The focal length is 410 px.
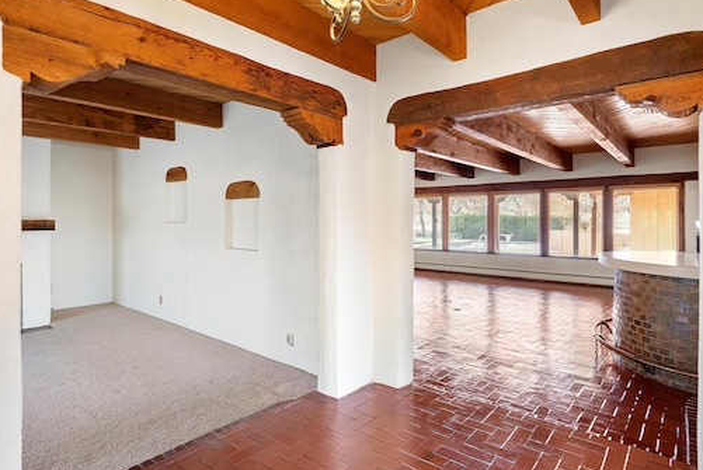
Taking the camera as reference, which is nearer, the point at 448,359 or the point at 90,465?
the point at 90,465

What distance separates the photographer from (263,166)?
4.29 metres

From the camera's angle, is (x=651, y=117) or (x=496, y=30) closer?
(x=496, y=30)

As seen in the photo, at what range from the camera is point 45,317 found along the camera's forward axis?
5.63 metres

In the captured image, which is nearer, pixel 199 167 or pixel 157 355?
pixel 157 355

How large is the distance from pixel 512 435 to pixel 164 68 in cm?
302

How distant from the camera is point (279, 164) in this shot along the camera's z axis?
13.5ft

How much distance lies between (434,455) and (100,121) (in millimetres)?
5089

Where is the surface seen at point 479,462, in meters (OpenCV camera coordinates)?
(0.74, 1.31, 2.38)

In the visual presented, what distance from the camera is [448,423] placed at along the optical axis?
112 inches

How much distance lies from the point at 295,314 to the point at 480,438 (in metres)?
2.02

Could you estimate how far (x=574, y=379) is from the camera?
3.54 m

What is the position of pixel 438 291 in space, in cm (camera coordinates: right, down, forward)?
(171, 109, 796)

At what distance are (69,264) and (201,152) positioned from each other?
342 centimetres

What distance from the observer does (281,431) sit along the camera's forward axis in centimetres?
280

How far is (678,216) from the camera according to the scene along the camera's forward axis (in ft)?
24.1

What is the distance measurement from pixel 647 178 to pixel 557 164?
176 centimetres

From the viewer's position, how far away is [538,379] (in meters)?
3.57

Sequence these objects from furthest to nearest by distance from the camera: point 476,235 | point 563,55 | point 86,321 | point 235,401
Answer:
point 476,235 > point 86,321 > point 235,401 > point 563,55

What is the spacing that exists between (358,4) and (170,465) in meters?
2.61

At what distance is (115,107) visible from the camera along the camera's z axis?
13.3ft

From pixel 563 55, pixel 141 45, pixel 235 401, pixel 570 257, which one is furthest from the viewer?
pixel 570 257

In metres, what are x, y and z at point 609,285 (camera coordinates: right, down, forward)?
(5.17, 1.00, 8.01)
